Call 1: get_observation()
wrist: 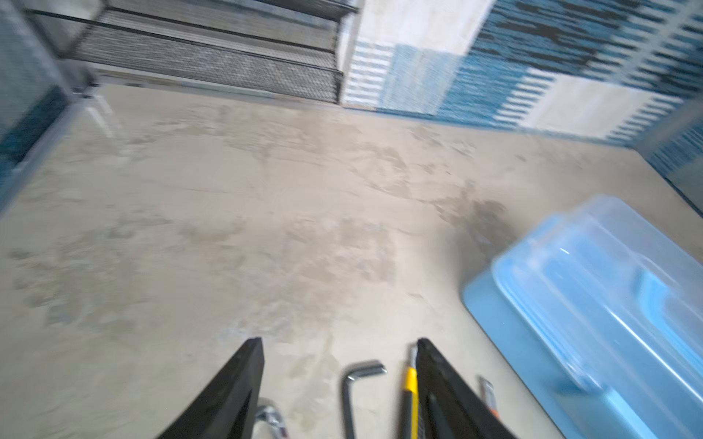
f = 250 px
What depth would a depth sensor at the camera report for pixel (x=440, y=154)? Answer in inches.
17.3 in or so.
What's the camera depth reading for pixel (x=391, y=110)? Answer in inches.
It's 19.9 in away.
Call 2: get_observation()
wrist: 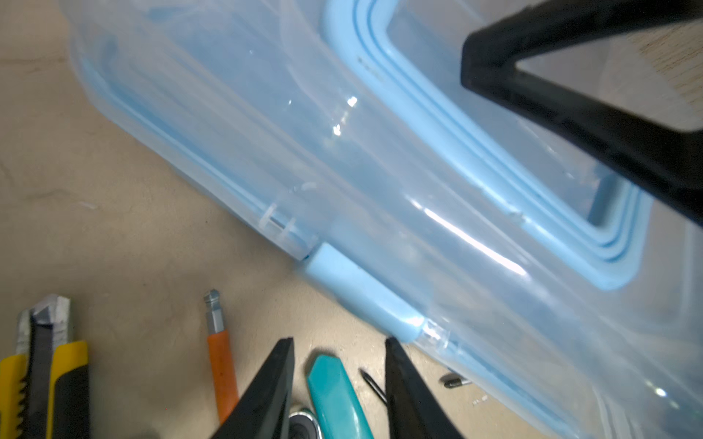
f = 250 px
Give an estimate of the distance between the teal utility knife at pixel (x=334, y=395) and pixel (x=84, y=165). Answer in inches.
It comes to 7.6 in.
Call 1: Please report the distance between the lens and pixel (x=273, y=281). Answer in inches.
It's 10.5 in away.
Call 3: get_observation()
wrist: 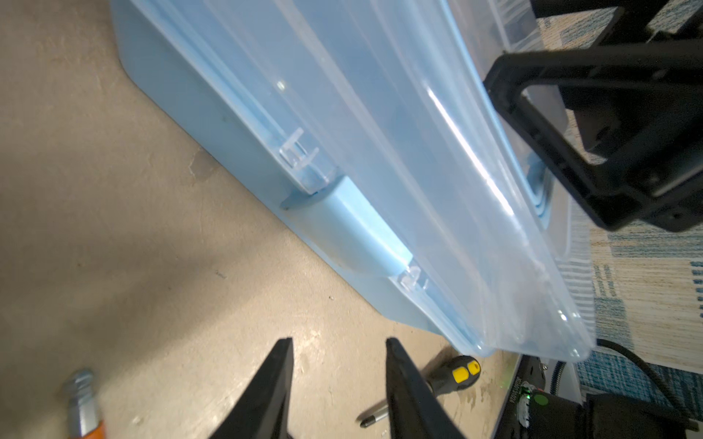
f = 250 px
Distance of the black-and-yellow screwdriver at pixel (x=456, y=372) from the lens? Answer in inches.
Maybe 9.3 in.
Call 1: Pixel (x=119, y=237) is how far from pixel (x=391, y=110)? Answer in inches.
Roughly 18.7 in in a straight line.
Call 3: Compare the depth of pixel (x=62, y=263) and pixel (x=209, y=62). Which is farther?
Farther: pixel (x=62, y=263)
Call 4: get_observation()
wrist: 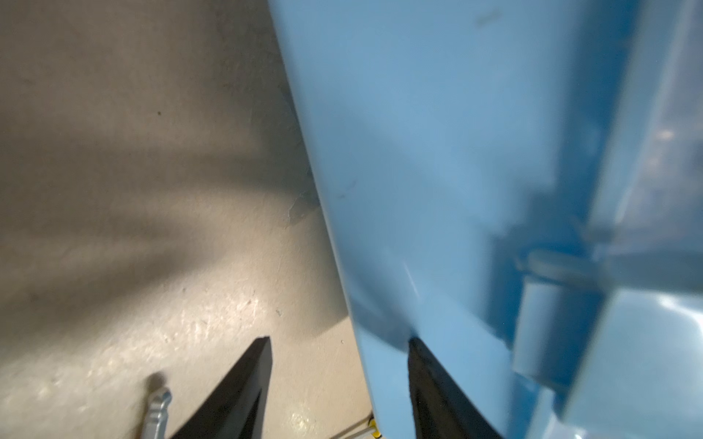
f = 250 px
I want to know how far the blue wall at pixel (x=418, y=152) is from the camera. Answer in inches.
Somewhere near 2.4 in.
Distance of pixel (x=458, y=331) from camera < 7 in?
yes
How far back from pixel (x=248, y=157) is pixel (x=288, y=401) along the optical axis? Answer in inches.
Pixel (x=288, y=401) sits 2.0 in further back.
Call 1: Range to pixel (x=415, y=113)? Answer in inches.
Looks like 20.2 in.
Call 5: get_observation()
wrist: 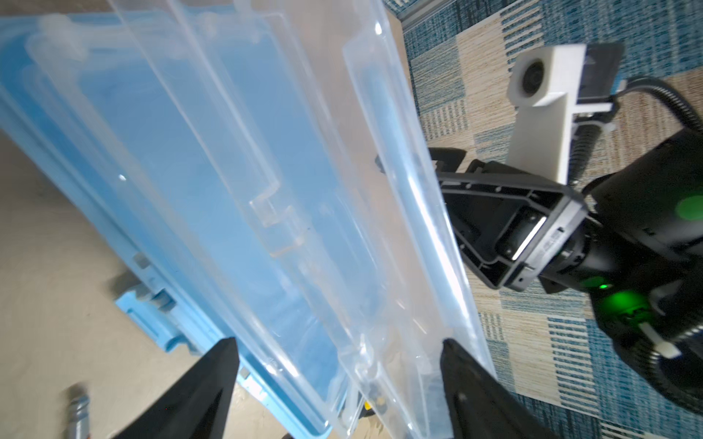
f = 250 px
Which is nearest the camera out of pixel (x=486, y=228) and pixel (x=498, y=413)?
Pixel (x=498, y=413) is closer.
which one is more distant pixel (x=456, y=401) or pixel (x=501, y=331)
Probably pixel (x=501, y=331).
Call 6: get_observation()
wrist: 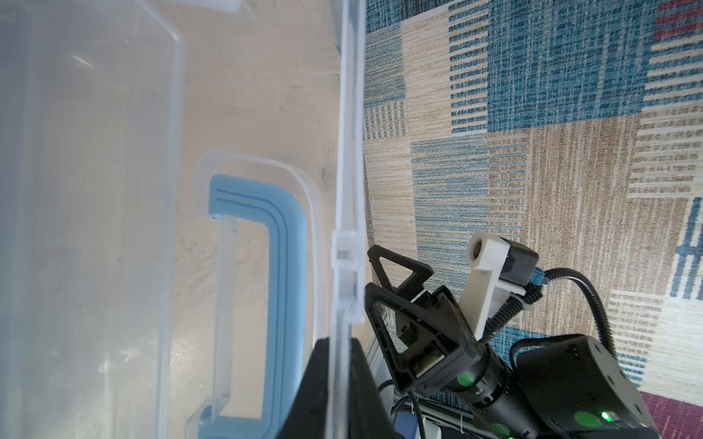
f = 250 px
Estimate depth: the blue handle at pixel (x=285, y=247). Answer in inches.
It's 4.6 in away.
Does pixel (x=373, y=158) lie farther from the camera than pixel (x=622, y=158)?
yes
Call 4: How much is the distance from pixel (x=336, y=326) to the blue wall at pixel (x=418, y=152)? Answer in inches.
About 6.6 in.
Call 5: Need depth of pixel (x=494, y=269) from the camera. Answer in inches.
Maybe 5.9 in.
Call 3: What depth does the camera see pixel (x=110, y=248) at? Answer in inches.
Somewhere near 4.4 in.
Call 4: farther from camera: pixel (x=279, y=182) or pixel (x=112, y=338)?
Pixel (x=279, y=182) is deeper.
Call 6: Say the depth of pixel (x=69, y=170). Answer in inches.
6.3 in, roughly.
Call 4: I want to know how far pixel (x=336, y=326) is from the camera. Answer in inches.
7.7 in from the camera.
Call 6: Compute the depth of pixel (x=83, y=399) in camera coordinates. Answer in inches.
Estimated at 6.6 in.
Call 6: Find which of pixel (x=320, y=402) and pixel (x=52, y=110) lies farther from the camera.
My answer is pixel (x=52, y=110).
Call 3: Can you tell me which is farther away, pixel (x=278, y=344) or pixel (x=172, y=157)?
Pixel (x=172, y=157) is more distant.
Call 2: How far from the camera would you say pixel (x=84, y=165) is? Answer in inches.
Estimated at 5.5 in.
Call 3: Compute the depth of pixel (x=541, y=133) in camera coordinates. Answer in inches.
Depth: 3.9 in.
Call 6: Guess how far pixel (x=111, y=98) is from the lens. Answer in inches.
7.0 in from the camera.
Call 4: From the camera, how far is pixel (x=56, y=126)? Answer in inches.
Pixel (x=56, y=126) sits about 3.0 in away.
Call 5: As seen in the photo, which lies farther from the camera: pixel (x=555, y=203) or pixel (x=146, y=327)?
That's pixel (x=146, y=327).
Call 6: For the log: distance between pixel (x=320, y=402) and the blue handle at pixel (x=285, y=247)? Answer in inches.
They're about 2.6 in apart.
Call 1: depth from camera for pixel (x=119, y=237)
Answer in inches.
The camera is 10.3 in from pixel (x=119, y=237).
